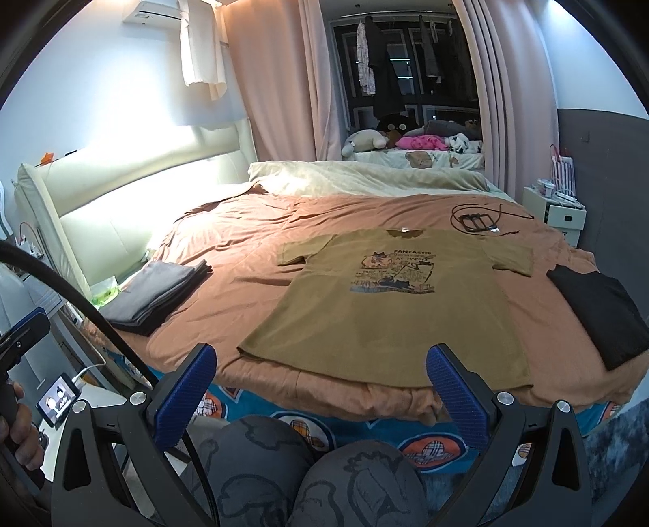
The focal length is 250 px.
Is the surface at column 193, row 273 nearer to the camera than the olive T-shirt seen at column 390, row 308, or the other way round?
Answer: the olive T-shirt seen at column 390, row 308
